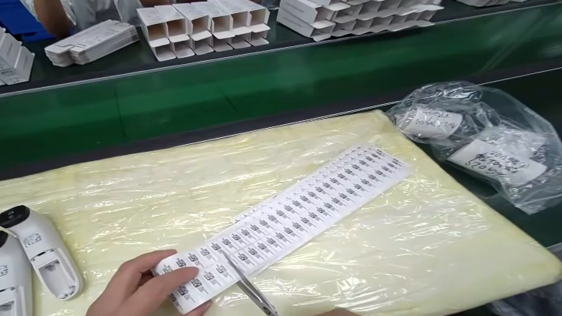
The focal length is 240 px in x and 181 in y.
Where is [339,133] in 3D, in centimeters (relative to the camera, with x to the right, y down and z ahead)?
(8.5, -4.7, 42.3)

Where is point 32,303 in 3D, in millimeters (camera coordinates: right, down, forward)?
(-252, 195, 167)

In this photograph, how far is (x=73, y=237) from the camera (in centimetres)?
22.8

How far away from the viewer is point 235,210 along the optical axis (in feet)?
0.95

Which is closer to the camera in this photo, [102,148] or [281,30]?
[102,148]

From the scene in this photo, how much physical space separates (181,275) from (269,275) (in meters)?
0.11

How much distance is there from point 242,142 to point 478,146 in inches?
12.91

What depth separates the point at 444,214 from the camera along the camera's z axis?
33.6 centimetres

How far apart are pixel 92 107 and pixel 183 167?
0.935 ft

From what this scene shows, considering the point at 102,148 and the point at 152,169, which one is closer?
the point at 152,169

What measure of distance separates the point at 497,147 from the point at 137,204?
1.614ft

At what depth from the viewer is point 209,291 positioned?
0.18 meters

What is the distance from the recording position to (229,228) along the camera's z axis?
10.20 inches

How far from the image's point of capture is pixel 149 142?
390 millimetres

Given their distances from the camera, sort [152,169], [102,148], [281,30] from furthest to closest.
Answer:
[281,30]
[102,148]
[152,169]

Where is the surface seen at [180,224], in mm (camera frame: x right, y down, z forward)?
(-123, 107, 266)

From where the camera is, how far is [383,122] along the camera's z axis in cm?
46.3

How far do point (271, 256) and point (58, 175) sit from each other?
1.078 feet

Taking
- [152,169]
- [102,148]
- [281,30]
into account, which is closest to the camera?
[152,169]

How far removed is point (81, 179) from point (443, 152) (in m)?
0.55

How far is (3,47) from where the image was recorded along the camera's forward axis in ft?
1.48

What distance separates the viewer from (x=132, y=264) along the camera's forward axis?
0.16 meters
